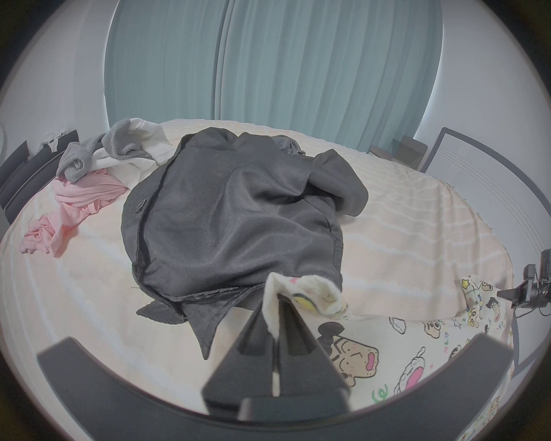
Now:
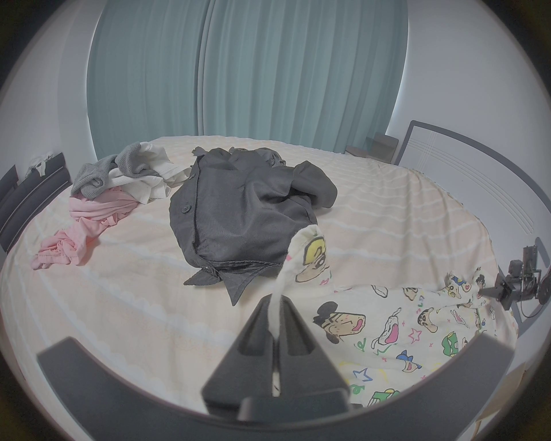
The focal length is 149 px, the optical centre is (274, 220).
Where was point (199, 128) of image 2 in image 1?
[216, 113]
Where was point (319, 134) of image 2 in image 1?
[343, 130]
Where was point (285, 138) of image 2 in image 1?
[306, 130]
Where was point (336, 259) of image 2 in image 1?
[359, 296]
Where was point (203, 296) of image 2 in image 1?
[166, 332]
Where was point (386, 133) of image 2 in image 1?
[415, 137]
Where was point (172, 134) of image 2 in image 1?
[188, 117]
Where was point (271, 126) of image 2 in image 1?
[292, 116]
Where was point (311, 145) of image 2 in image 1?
[333, 140]
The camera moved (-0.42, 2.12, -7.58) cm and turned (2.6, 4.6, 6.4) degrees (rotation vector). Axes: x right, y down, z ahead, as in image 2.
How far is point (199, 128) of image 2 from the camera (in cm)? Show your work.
Match in image 1: (216, 113)
Lens distortion: too large to triangulate
Estimated depth: about 108.2 cm
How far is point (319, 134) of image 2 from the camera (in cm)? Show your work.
Match in image 1: (343, 130)
Lens distortion: too large to triangulate
Estimated depth: about 118.8 cm
